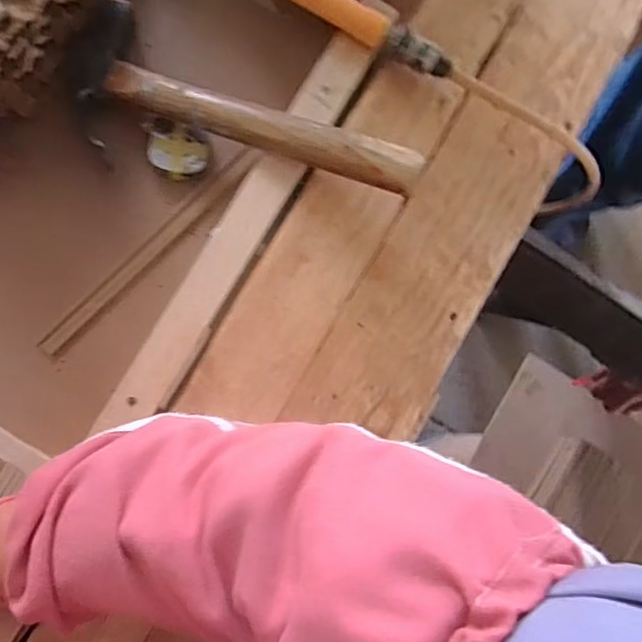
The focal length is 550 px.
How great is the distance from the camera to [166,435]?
271mm

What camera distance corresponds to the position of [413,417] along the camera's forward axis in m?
0.458

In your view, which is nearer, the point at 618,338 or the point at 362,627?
the point at 362,627

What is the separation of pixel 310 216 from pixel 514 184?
18.1 centimetres

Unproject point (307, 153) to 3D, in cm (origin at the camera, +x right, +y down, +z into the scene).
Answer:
(-1.3, -11.7, 42.5)

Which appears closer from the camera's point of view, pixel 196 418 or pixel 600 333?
pixel 196 418

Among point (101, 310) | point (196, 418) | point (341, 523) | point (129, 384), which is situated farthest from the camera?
point (101, 310)

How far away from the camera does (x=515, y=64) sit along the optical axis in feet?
1.722

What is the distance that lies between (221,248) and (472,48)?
27.0 centimetres

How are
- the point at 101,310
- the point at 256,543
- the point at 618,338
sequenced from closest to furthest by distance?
the point at 256,543
the point at 101,310
the point at 618,338

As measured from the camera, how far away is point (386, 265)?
18.16 inches

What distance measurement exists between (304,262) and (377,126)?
0.124m

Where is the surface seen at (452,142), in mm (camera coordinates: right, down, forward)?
(101, -139, 494)

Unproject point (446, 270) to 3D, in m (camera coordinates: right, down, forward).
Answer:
(0.097, -0.037, 0.478)

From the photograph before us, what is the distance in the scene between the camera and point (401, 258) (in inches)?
18.38

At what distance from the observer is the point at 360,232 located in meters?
0.456

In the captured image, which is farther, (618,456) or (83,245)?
(618,456)

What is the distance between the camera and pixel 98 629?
345 mm

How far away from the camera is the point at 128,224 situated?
0.449 meters

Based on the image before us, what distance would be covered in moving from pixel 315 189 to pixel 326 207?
17 mm

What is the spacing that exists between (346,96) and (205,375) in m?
0.243

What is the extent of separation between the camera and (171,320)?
15.66 inches

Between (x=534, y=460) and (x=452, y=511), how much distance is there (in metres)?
0.809
